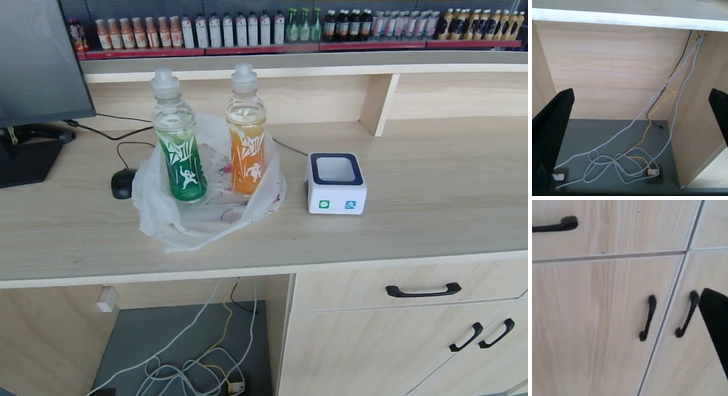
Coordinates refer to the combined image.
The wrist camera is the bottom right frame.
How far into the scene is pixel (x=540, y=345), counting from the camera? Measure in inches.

Approx. 23.8 inches.

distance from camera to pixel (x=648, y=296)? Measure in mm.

Approx. 539 millimetres.

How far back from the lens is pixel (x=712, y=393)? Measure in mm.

Approx. 973 millimetres.

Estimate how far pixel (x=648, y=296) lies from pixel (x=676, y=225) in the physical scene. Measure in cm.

Approx. 15.0 centimetres.

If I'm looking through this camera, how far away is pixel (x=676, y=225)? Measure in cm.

Approx. 43.6 centimetres.

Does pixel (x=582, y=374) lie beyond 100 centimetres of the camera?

No.

